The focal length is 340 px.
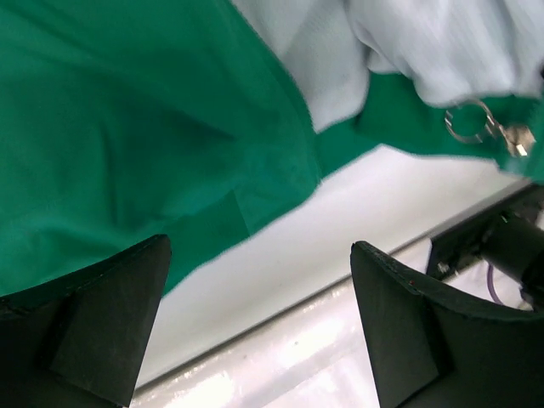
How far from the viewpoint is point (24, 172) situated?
0.145 meters

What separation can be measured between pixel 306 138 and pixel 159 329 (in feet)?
0.556

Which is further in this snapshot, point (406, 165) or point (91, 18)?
point (406, 165)

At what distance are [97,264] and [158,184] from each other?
7.2 cm

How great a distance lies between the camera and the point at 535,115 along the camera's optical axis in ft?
0.498

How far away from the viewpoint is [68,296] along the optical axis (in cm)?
8.0

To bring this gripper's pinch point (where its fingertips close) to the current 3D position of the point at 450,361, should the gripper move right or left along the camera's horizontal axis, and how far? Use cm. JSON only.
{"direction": "right", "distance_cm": 4.2}

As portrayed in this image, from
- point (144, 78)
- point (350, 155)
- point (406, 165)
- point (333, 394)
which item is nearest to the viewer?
point (144, 78)

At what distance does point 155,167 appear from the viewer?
0.551ft

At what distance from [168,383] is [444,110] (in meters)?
0.281

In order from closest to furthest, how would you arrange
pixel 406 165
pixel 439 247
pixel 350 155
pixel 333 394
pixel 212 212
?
pixel 212 212 → pixel 350 155 → pixel 406 165 → pixel 439 247 → pixel 333 394

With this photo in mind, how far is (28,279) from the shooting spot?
0.165m

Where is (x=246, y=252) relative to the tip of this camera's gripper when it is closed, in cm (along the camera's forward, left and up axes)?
(9.1, 1.2, -1.6)

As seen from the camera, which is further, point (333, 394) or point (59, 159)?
point (333, 394)

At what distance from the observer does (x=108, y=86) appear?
14.2 centimetres

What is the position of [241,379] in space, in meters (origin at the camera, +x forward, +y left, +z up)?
(0.320, 0.029, -0.166)

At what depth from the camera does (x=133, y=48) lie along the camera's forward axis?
0.137 metres

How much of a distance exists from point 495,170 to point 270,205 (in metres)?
0.281

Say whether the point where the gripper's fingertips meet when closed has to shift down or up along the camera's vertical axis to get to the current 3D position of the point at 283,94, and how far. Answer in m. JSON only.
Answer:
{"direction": "up", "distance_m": 0.073}

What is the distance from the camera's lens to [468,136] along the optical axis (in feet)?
0.566

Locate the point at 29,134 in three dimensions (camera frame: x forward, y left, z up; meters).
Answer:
(0.139, 0.102, 0.031)

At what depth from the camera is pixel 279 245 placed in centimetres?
25.2

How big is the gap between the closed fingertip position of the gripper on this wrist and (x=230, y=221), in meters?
0.053

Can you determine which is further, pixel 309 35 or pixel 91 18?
pixel 309 35

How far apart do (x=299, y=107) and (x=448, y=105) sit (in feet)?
0.250

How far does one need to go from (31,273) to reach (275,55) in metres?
0.163

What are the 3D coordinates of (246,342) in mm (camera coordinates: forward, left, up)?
(292, 23, -119)
